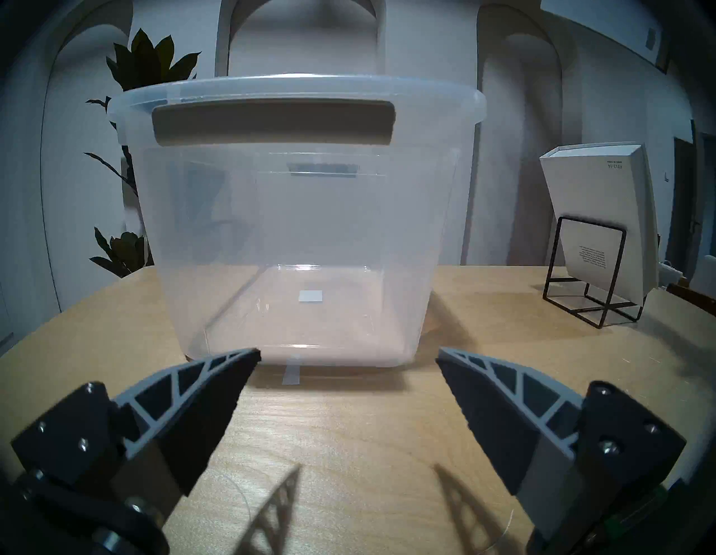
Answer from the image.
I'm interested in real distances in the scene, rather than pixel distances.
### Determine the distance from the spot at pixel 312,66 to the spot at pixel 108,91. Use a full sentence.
From the spot at pixel 312,66 to the spot at pixel 108,91 it is 109.2 cm.

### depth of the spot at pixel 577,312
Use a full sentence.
The camera is separated from the spot at pixel 577,312 by 38.1 cm.

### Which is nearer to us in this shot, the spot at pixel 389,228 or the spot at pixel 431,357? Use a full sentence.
Of the spot at pixel 389,228 and the spot at pixel 431,357, the one in front from the camera's view is the spot at pixel 389,228.

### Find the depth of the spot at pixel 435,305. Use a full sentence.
Relative to the camera, the spot at pixel 435,305 sits at a depth of 40.4 cm.

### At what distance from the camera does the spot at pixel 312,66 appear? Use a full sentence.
The z-distance from the camera to the spot at pixel 312,66 is 129.4 cm.

